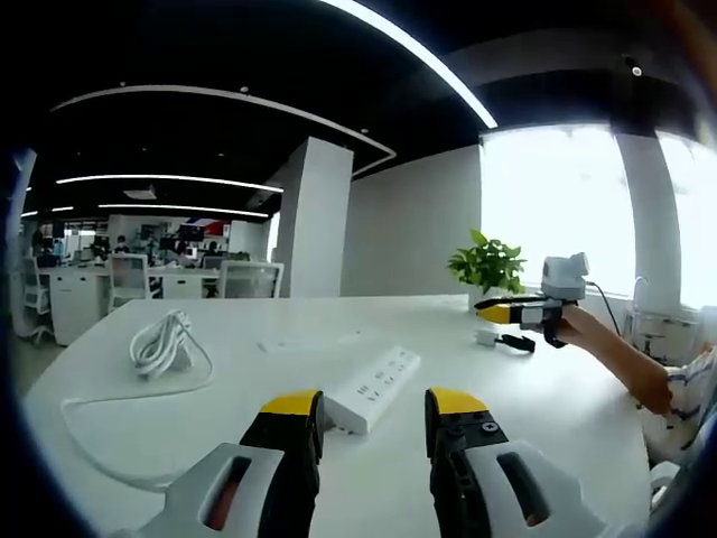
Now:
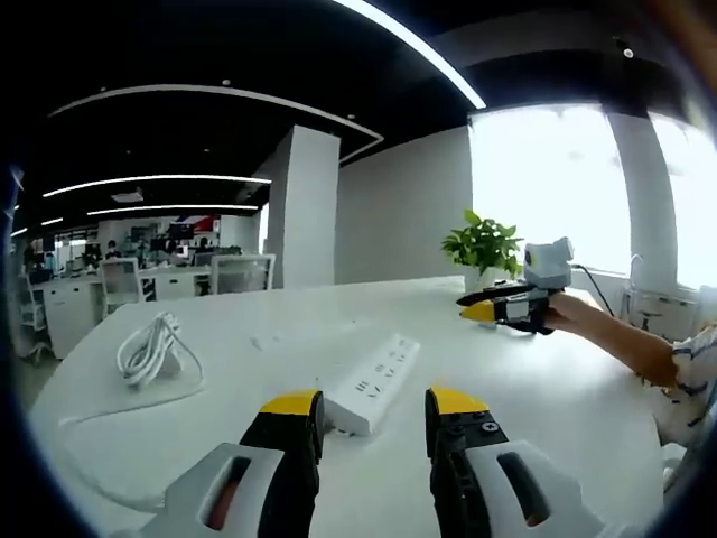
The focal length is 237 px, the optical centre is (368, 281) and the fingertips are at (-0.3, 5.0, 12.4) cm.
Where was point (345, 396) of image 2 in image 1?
[345, 397]
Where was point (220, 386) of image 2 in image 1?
[226, 383]
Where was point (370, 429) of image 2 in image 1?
[367, 429]
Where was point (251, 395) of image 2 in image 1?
[253, 394]
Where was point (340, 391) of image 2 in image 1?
[340, 393]
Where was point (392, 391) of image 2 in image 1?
[391, 397]
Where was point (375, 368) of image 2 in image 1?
[376, 375]
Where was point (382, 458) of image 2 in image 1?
[378, 456]
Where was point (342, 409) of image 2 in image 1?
[341, 407]
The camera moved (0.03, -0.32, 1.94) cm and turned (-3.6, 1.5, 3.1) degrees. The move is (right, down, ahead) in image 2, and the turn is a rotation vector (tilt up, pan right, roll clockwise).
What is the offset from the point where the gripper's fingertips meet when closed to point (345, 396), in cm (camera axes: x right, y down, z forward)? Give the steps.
Same point in image 1: (345, 397)
Lens distortion: too large to triangulate
Depth ~ 19.7 cm
Right of the camera ~ -2.2 cm
Down from the camera ~ 10.5 cm
Offset = (right, down, depth) - fingertips = (-2.2, 10.5, 19.7) - (-0.3, 5.0, 12.4) = (-1.9, 5.5, 7.3) cm
Between the fingers? no
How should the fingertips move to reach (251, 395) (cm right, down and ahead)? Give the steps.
Same point in image 1: (253, 394)
Lens distortion: too large to triangulate
Depth ~ 21.5 cm
Right of the camera ~ -12.9 cm
Down from the camera ~ 12.5 cm
Offset = (right, down, depth) - fingertips = (-12.9, 12.5, 21.5) - (-0.3, 5.0, 12.4) = (-12.6, 7.5, 9.1) cm
Between the fingers? no
